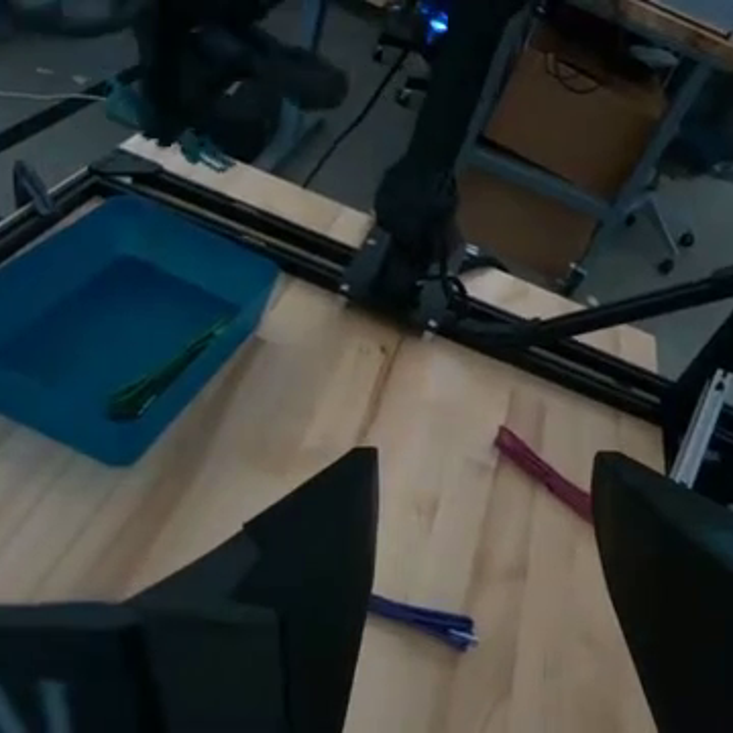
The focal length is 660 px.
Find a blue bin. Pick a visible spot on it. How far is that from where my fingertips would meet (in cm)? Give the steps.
Where the fingertips would meet: pixel (497, 488), depth ≈ 11.0 cm
Blue bin: pixel (80, 316), depth ≈ 63.0 cm
Forward = object depth − fingertip depth = 63.0 − 11.0 = 52.0 cm
Right of the fingertips ≈ -35.2 cm
Down from the fingertips ≈ -7.3 cm
Distance = √(forward² + right² + down²) = √(52.0² + (-35.2)² + (-7.3)²) = 63.2 cm
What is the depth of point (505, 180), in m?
2.434
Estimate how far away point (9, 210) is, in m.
1.979
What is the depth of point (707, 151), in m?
2.905
